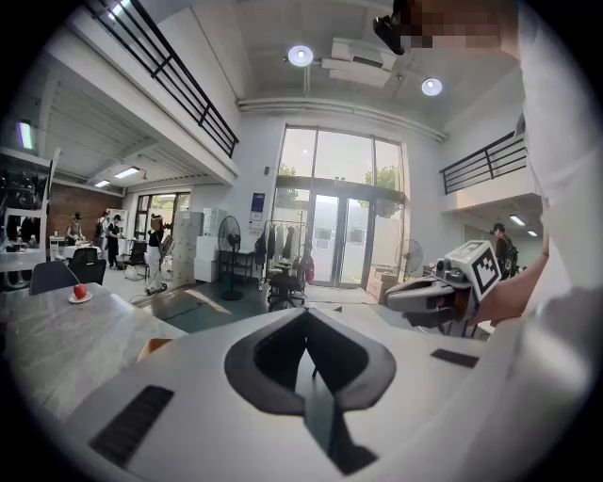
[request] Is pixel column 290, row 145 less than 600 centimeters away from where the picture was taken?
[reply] yes
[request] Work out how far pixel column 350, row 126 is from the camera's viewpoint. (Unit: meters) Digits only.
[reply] 3.360
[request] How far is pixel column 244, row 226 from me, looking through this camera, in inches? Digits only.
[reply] 129.7
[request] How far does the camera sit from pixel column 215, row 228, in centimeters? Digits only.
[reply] 303.3
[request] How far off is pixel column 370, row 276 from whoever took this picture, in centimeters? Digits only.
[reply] 330.4
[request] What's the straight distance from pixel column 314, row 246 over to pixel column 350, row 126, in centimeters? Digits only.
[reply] 360.4
